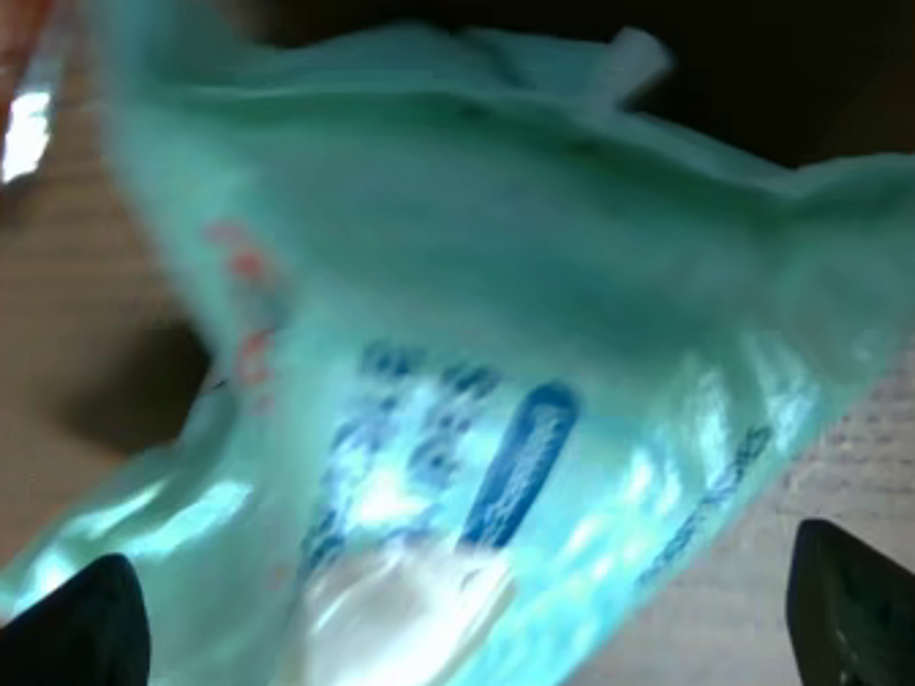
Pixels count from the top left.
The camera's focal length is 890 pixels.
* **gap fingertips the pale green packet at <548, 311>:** 3.9 cm
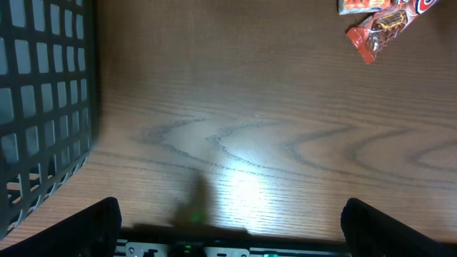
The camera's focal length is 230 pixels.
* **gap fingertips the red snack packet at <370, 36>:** 31.3 cm
